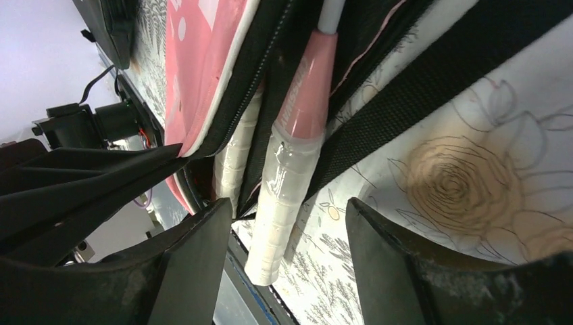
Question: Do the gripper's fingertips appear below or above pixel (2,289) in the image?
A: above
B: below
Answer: A: above

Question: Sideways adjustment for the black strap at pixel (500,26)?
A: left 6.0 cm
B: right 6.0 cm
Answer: B: right 6.0 cm

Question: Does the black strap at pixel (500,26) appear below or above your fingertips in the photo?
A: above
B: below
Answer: A: above

